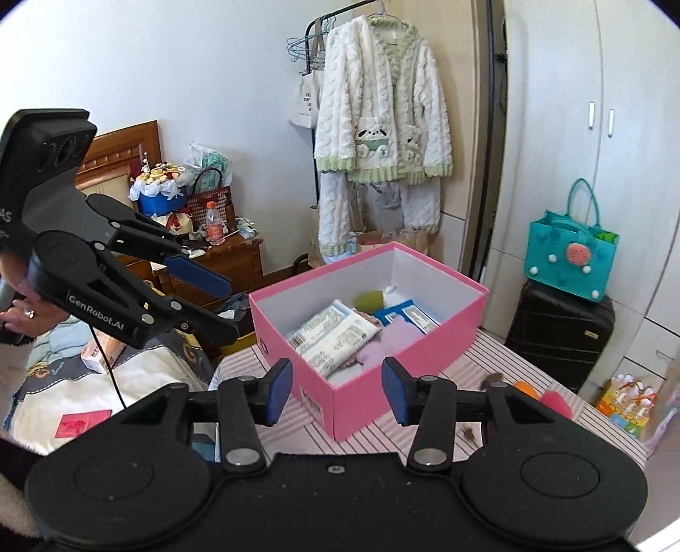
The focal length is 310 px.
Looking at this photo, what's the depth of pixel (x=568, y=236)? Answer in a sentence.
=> The distance between the lens and pixel (x=568, y=236) is 74.0 centimetres.
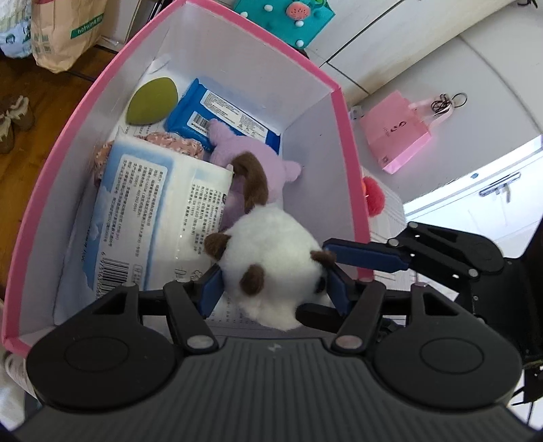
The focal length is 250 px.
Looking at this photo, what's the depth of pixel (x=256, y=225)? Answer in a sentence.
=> The distance between the lens and pixel (x=256, y=225) is 15.3 centimetres.
